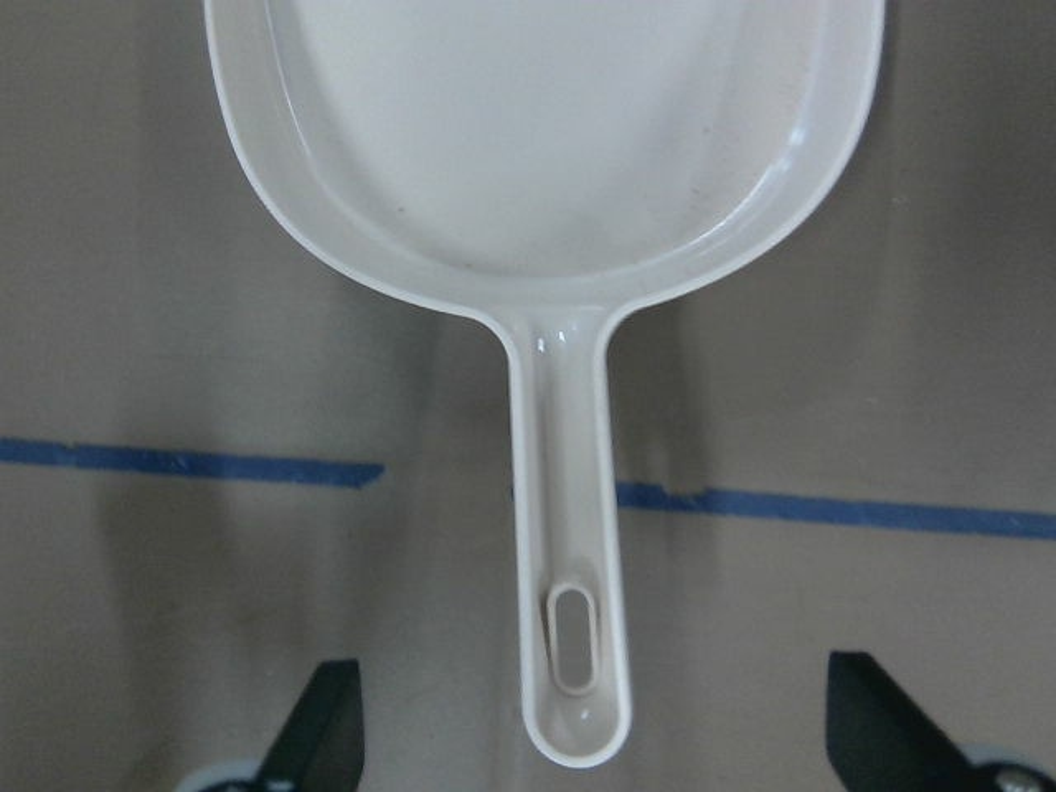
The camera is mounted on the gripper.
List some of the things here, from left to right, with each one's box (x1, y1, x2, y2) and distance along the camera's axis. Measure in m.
1. blue tape strip: [0, 437, 384, 488]; 0.311 m
2. white plastic pan: [205, 0, 883, 767]; 0.289 m
3. blue tape strip: [617, 483, 1056, 540]; 0.287 m

